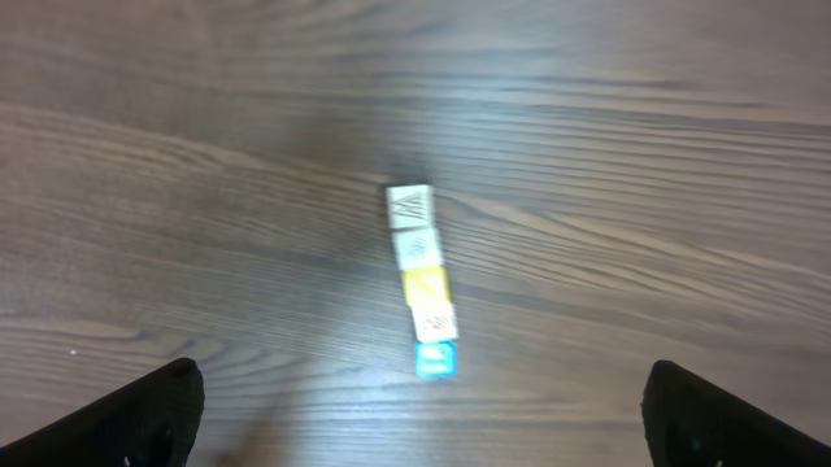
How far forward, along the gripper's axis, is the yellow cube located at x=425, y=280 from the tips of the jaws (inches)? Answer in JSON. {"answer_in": 7.7}
